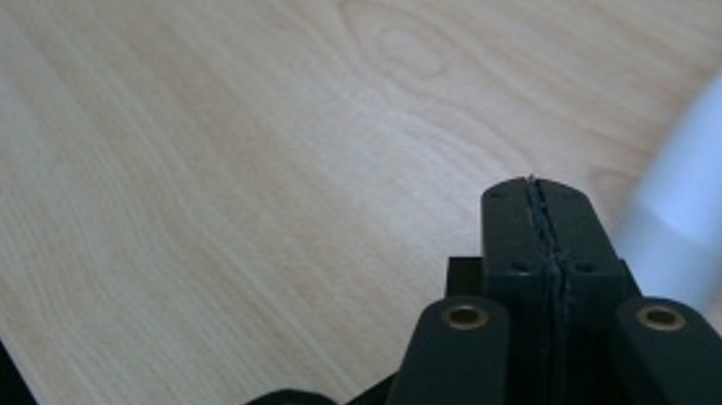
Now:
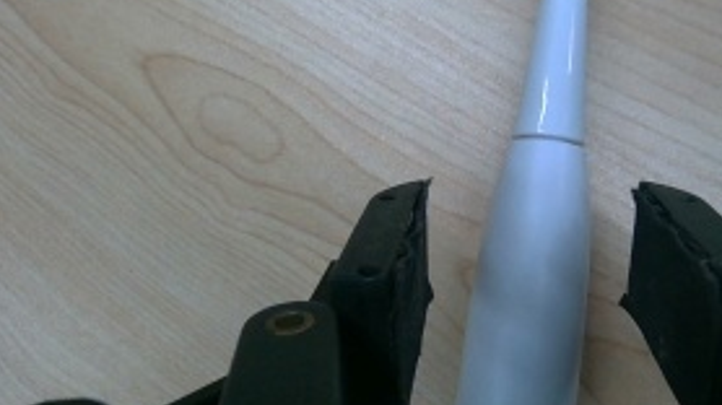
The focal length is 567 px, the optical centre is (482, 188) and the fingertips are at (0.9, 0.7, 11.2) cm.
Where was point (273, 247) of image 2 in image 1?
[421, 143]
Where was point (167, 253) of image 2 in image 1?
[325, 139]
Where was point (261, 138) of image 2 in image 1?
[426, 61]
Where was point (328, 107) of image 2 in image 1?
[488, 43]
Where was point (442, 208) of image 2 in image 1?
[580, 127]
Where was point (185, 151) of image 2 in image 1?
[360, 66]
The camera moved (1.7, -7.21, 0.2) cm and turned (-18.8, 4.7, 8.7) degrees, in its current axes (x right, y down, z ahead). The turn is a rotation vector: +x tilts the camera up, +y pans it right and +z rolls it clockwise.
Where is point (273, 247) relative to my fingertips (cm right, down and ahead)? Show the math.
Same point in image 1: (421, 143)
Lens distortion: small
Corrected for the turn = (421, 143) rotated by (18.8, -4.7, -8.7) degrees = (344, -43)
Shift in y = -43 − 247 = -290 px
Pixels from centre = -43 − 188 = -231 px
Depth = (focal length × move down − pixels from centre × move ahead) / shift = (567 × (-7.21) − (-231) × 0.2) / (-290) = (-4088.07 − (-46.2)) / (-290) = -4041.87 / (-290) = 13.9 cm
Right of the camera = (x − centre x) × depth / focal length = (273 − 482) × 13.9 / 567 = -5.1 cm
Down from the camera = (y − centre y) × depth / focal length = (247 − 188) × 13.9 / 567 = 1.4 cm
Offset = (right, down, depth) − fingertips = (-5.1, 1.4, 13.9) − (0.9, 0.7, 11.2) = (-6.0, 0.7, 2.7) cm
Is that point where the fingertips would close? no
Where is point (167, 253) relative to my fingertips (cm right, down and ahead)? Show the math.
Same point in image 1: (325, 139)
Lens distortion: small
Corrected for the turn = (325, 139) rotated by (18.8, -4.7, -8.7) degrees = (237, -33)
Shift in y = -33 − 253 = -286 px
Pixels from centre = -33 − 188 = -221 px
Depth = (focal length × move down − pixels from centre × move ahead) / shift = (567 × (-7.21) − (-221) × 0.2) / (-286) = (-4088.07 − (-44.2)) / (-286) = -4043.87 / (-286) = 14.1 cm
Right of the camera = (x − centre x) × depth / focal length = (167 − 482) × 14.1 / 567 = -7.8 cm
Down from the camera = (y − centre y) × depth / focal length = (253 − 188) × 14.1 / 567 = 1.6 cm
Offset = (right, down, depth) − fingertips = (-7.8, 1.6, 14.1) − (0.9, 0.7, 11.2) = (-8.7, 0.9, 2.9) cm
Is that point where the fingertips would close? no
